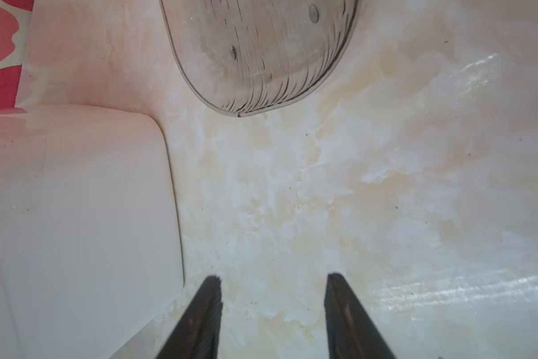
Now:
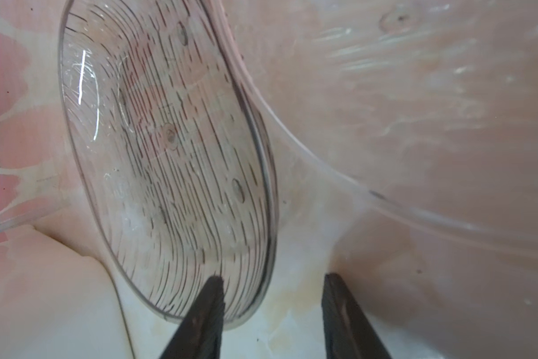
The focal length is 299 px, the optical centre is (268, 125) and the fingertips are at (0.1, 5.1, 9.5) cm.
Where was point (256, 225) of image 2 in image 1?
[324, 41]
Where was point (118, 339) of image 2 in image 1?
[165, 175]
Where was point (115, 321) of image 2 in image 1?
[161, 161]
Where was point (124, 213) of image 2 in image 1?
[196, 56]
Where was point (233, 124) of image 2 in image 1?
out of view
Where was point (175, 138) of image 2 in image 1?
out of view
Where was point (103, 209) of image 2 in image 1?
[180, 50]
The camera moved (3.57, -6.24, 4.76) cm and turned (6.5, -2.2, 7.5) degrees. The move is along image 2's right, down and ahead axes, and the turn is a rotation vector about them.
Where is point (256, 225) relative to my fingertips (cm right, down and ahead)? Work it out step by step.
In image 1: (324, 41)
Lens distortion: small, but non-square pixels can throw off triangulation
Depth ~ 11.4 cm
Right of the camera ~ -0.4 cm
Down from the camera ~ 3.6 cm
Offset = (right, down, depth) - fingertips = (-0.4, 3.6, 11.4) - (0.1, 5.1, 9.5) = (-0.5, -1.5, 1.9) cm
Would the fingertips close on that exact spot? no
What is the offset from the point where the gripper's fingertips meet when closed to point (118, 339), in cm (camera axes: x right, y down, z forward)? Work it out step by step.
In image 1: (165, 175)
Lens distortion: small, but non-square pixels can throw off triangulation
Depth ~ 21.6 cm
Right of the camera ~ -10.8 cm
Down from the camera ~ 14.4 cm
Offset = (right, down, depth) - fingertips = (-10.8, 14.4, 21.6) - (0.1, 5.1, 9.5) = (-10.9, 9.3, 12.1) cm
Would the fingertips close on that exact spot? no
